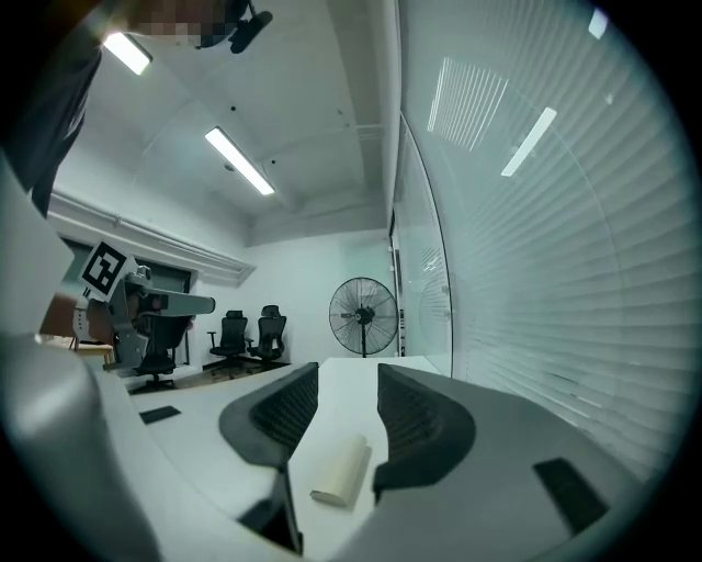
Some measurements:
Need to know the nearer one: pixel (352, 419) or pixel (240, 339).
Answer: pixel (352, 419)
Find the distance between pixel (359, 258) and pixel (464, 346). Report lengths in centimetres.
Answer: around 247 centimeters
Estimate depth: pixel (359, 258). Report lengths in centimetres.
Answer: around 287 centimeters
depth check: pixel (237, 166) beyond pixel (394, 271)?
Answer: nope
